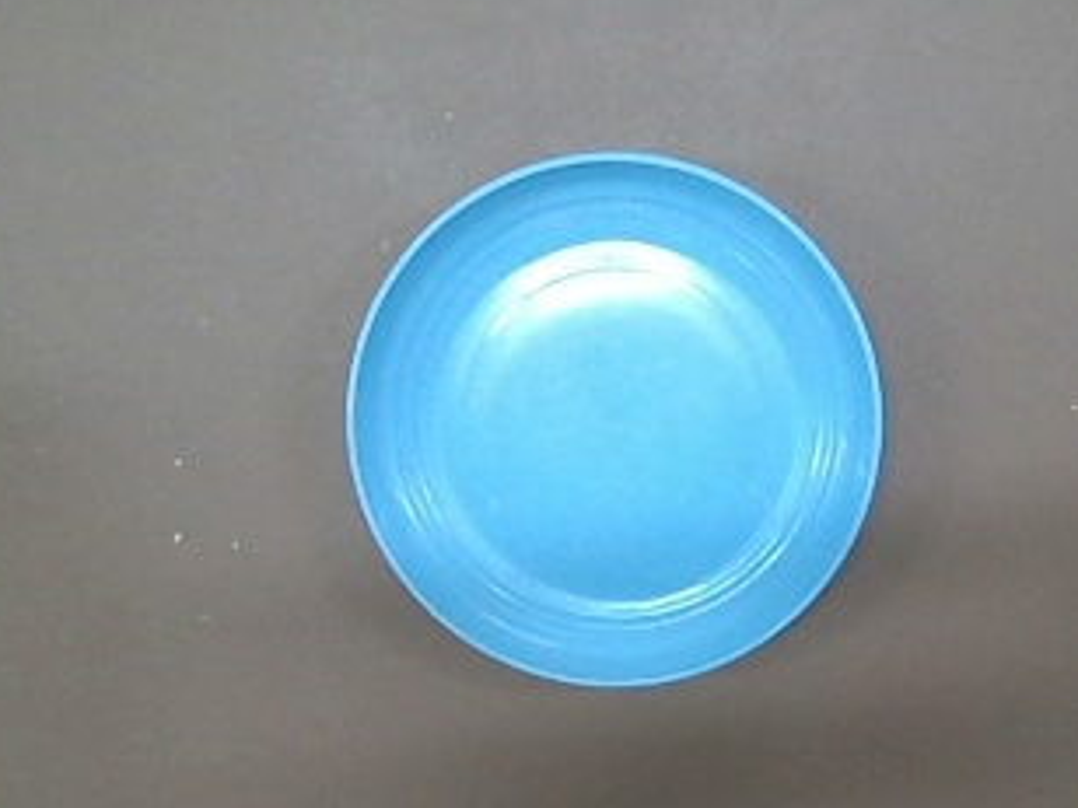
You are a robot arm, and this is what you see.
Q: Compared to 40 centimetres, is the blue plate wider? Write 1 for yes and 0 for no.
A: 0
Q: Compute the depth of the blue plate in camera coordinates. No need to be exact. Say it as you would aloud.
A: fifty-two centimetres
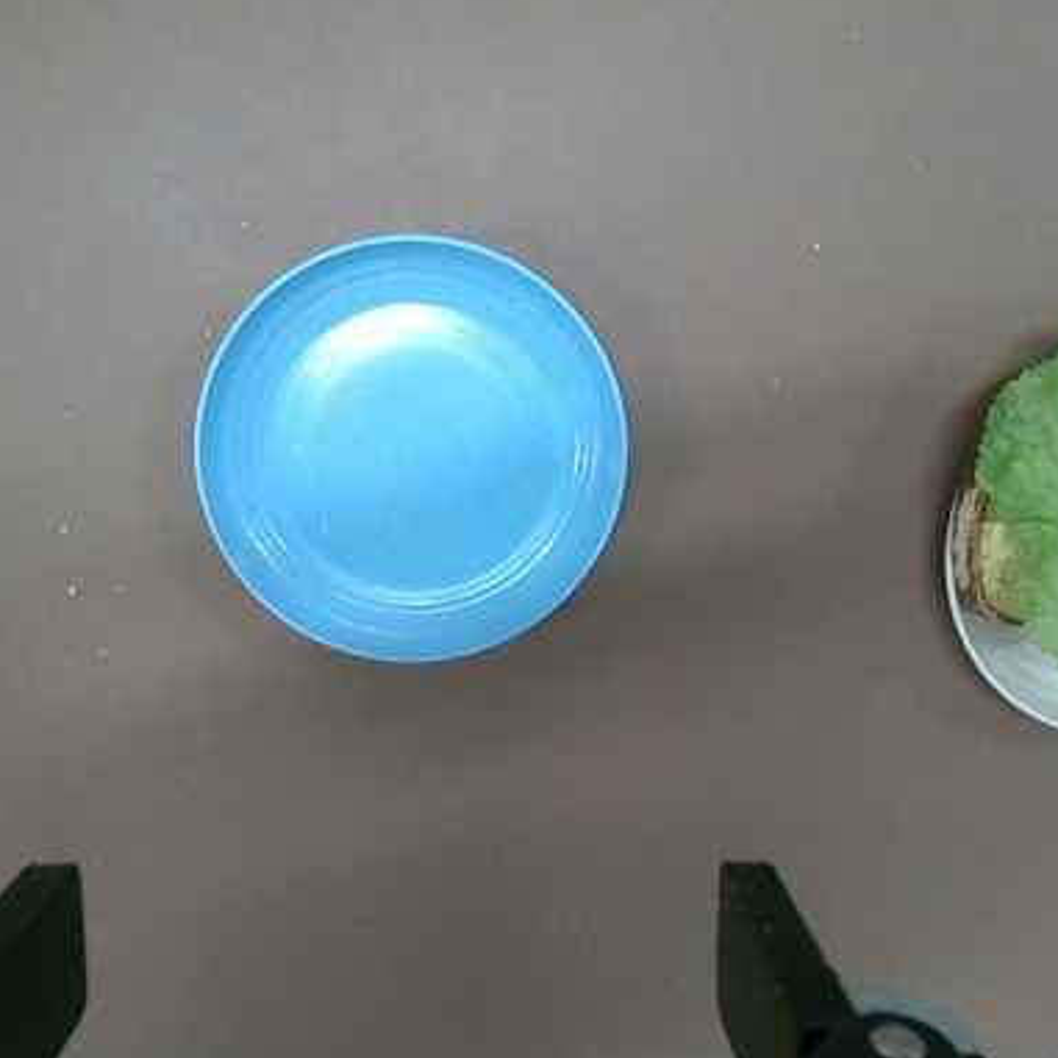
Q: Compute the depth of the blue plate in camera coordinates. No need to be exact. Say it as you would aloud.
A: fifty-one centimetres
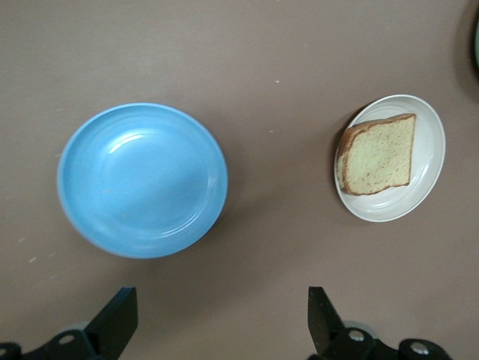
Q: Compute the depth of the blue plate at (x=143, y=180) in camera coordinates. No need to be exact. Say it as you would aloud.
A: thirty-seven centimetres
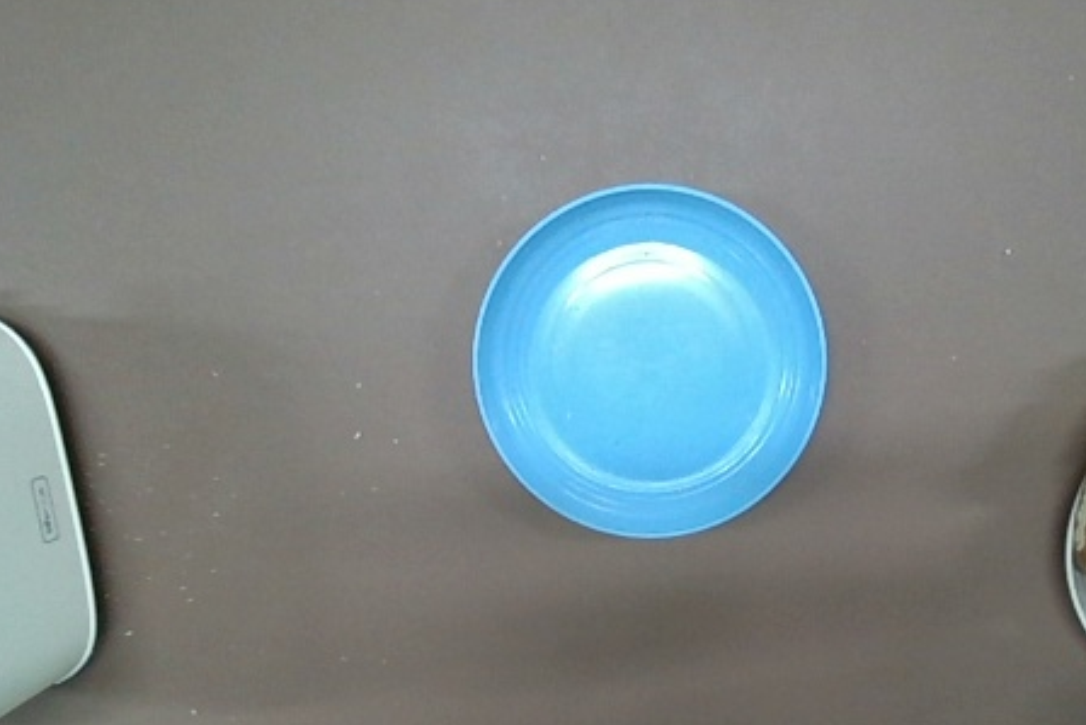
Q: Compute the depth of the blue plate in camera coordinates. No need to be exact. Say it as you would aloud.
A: fifty-four centimetres
